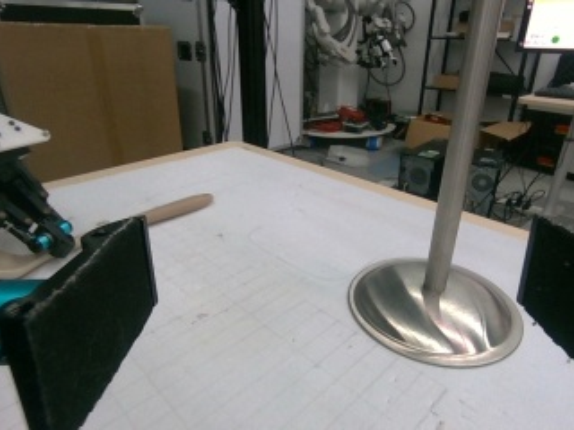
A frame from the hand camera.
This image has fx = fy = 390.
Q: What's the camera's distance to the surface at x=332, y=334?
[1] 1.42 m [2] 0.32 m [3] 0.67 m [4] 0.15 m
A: 2
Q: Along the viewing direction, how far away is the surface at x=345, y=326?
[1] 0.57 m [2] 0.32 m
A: 2
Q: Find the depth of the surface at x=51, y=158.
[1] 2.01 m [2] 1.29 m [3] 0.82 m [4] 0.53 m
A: 1
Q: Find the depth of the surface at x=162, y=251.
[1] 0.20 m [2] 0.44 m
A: 2
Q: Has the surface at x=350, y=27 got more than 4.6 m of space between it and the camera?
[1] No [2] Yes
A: 1
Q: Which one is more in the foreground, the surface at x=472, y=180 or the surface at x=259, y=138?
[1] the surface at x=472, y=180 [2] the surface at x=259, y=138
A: 2
